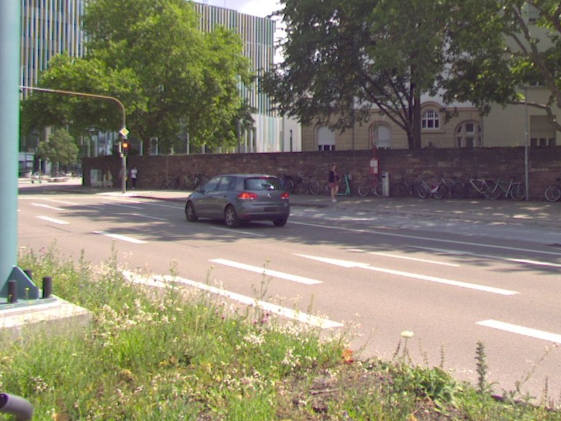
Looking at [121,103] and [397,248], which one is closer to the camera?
[397,248]

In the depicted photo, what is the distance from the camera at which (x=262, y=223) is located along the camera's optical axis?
16921mm

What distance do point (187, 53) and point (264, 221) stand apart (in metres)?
31.4

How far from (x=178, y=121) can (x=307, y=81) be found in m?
24.6

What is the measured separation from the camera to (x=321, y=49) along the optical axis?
2476cm

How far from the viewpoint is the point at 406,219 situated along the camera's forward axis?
2139 centimetres

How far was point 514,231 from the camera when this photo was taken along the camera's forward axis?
1682cm

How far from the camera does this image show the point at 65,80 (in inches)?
1682

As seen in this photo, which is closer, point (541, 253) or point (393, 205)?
point (541, 253)

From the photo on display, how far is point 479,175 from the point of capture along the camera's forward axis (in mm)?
26168

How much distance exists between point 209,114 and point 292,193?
35.2 m

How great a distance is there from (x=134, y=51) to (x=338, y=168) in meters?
19.6

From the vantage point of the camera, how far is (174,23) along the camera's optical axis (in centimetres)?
4293

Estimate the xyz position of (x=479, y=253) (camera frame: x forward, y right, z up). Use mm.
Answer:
(12523, 4070, -853)

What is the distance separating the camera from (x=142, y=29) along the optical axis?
43.7 metres

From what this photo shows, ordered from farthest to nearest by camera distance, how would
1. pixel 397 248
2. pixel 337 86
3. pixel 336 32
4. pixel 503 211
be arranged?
pixel 337 86
pixel 336 32
pixel 503 211
pixel 397 248

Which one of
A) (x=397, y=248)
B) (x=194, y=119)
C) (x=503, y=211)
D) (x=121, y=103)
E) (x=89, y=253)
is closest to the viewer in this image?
(x=89, y=253)

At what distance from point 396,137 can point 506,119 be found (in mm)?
16022

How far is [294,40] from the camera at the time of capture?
93.7 ft

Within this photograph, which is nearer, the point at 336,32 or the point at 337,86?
the point at 336,32

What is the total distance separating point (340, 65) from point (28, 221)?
12.7m

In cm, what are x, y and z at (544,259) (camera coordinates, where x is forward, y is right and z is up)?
(1143, 497, -92)

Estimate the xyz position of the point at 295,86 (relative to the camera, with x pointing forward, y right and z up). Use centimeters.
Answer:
(2945, 73, 573)
